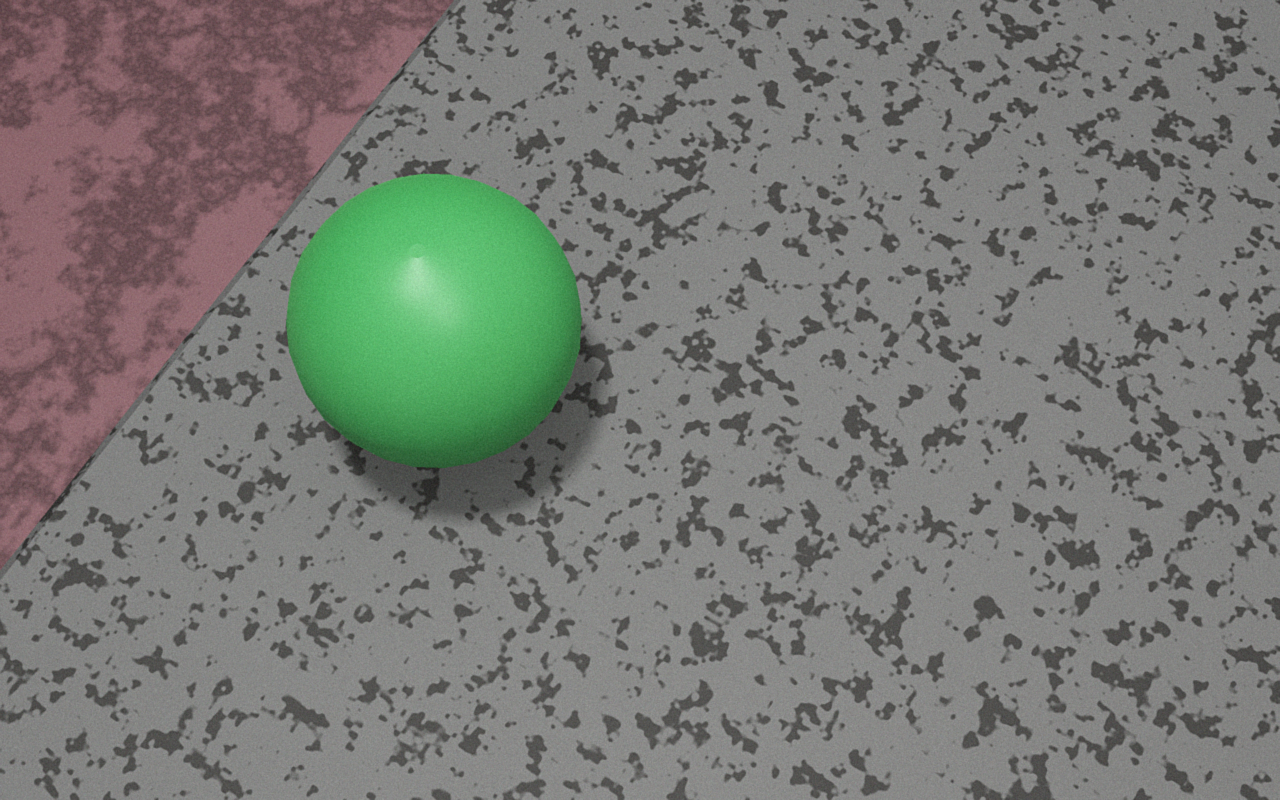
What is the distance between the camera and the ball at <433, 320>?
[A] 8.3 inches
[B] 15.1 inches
A

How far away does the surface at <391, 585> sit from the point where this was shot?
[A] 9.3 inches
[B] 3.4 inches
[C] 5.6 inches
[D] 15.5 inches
A

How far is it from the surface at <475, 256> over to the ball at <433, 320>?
0.4 inches

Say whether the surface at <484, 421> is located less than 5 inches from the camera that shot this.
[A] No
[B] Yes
A

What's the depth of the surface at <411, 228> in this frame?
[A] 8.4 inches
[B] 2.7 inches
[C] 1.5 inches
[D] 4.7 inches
A

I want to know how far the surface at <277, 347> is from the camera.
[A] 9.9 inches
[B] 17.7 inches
A

